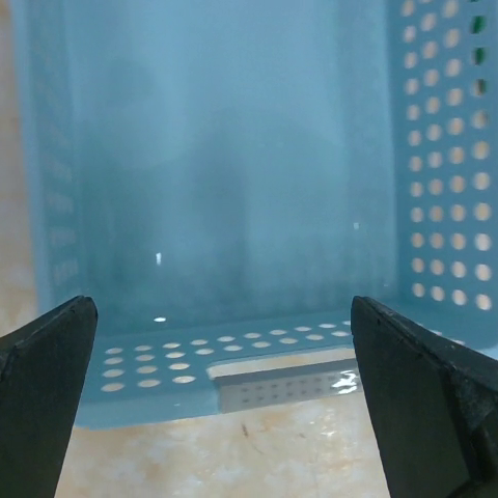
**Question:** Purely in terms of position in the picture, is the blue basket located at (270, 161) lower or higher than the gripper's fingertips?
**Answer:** higher

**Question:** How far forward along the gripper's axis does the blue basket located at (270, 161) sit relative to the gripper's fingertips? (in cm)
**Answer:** 13.0 cm

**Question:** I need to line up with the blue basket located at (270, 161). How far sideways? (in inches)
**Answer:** right 1.1 in

